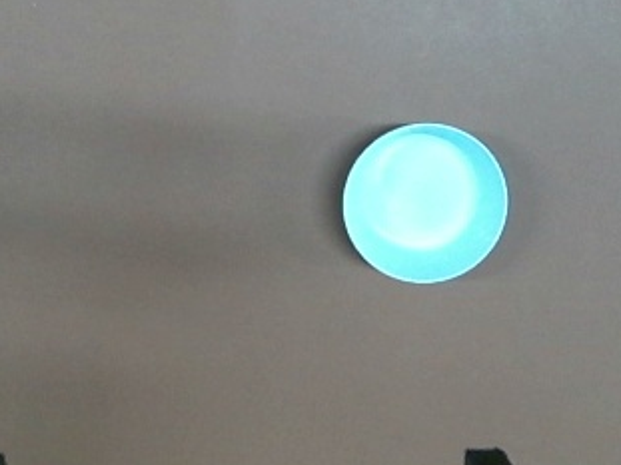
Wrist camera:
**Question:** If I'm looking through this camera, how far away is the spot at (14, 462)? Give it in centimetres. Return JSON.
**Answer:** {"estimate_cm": 67}

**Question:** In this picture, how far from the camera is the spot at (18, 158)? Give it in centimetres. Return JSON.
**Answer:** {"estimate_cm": 61}

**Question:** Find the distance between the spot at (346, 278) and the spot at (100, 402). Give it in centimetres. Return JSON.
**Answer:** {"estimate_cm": 23}

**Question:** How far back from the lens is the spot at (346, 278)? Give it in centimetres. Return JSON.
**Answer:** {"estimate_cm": 62}

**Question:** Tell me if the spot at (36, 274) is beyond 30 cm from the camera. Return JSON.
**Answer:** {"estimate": true}

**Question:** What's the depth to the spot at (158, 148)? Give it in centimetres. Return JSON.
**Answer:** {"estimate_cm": 60}

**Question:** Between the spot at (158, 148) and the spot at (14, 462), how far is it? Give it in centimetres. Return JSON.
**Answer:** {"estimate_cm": 31}

